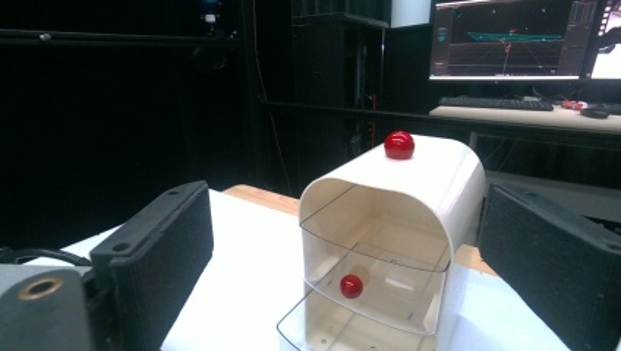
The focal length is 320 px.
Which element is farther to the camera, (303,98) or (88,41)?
(303,98)

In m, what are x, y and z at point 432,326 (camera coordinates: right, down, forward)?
(0.091, 0.114, 0.237)

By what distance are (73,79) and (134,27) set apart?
297 mm

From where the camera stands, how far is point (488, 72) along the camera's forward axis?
4.716 ft

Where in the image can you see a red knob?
(399, 144)

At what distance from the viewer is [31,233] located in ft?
3.403

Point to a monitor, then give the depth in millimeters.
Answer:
(504, 38), 1371 millimeters

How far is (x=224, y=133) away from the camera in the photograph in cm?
160.1

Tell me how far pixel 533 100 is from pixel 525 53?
20.3 centimetres

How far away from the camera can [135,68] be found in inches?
47.05

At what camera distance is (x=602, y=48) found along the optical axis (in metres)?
1.224

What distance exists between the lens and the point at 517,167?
6.019 ft

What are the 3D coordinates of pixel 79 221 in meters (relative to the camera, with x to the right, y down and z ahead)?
(-0.841, 0.169, 1.146)

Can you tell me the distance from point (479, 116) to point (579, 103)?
43.2cm

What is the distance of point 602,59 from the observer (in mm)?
1232

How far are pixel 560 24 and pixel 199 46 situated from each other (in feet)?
4.857

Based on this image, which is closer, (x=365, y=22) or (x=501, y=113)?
(x=501, y=113)

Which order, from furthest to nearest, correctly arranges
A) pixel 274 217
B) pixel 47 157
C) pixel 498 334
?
pixel 47 157, pixel 274 217, pixel 498 334

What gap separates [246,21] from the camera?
4.752ft
